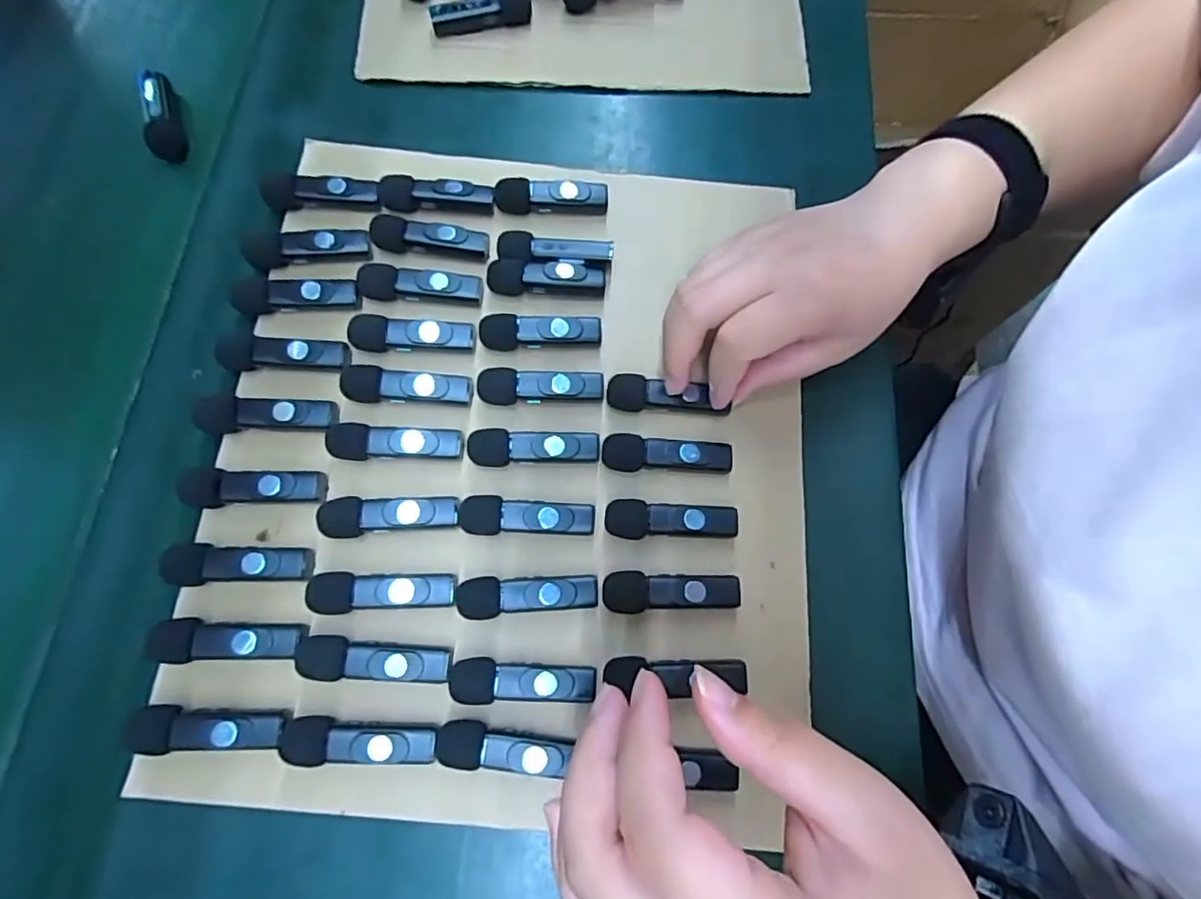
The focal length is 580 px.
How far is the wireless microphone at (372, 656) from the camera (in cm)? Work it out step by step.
Opposite edges: (293, 657), (451, 662)
Actual size across the view ≈ 7.1 cm
Size in pixels = √((451 - 293)² + (662 - 657)²) = 158 px
Distance = focal length · actual size / size in pixels = 580 · 7.1 / 158 = 26.1 cm
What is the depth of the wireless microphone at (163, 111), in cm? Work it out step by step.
Opposite edges: (150, 70), (171, 164)
Actual size across the view ≈ 5.9 cm
Size in pixels = √((171 - 150)² + (164 - 70)²) = 96 px
Distance = focal length · actual size / size in pixels = 580 · 5.9 / 96 = 35.6 cm
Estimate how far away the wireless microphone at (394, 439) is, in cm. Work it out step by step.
Opposite edges: (325, 441), (463, 441)
Actual size across the view ≈ 6.9 cm
Size in pixels = 463 - 325 = 138 px
Distance = focal length · actual size / size in pixels = 580 · 6.9 / 138 = 29.0 cm
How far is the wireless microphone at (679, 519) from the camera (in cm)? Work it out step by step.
Opposite edges: (604, 519), (738, 519)
Actual size across the view ≈ 6.6 cm
Size in pixels = 738 - 604 = 134 px
Distance = focal length · actual size / size in pixels = 580 · 6.6 / 134 = 28.6 cm
